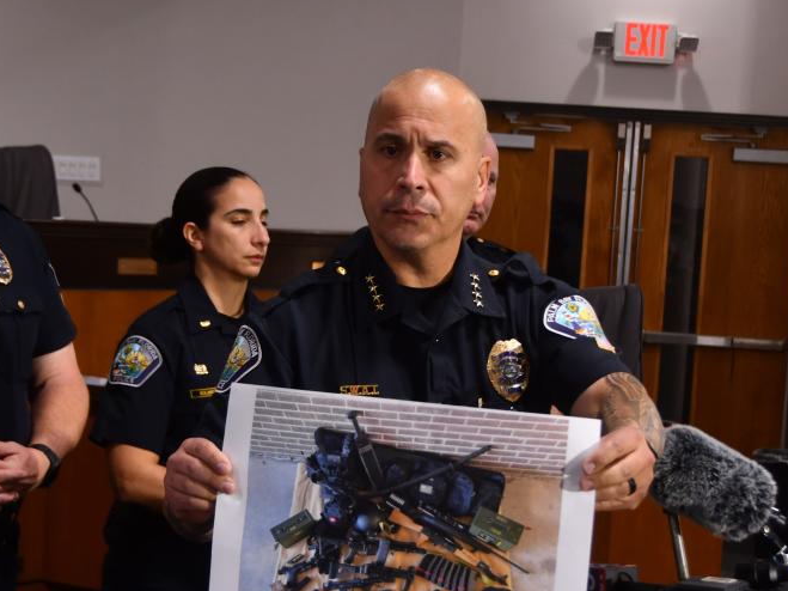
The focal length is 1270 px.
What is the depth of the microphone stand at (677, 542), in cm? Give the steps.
Opposite edges: (672, 512), (685, 580)
True size ≈ 9.7 cm
Size in the image = √((685 − 672)² + (580 − 512)²) = 69 px
Distance = focal length × true size ÷ size in the image = 1270 × 9.7 ÷ 69 = 178.5 cm
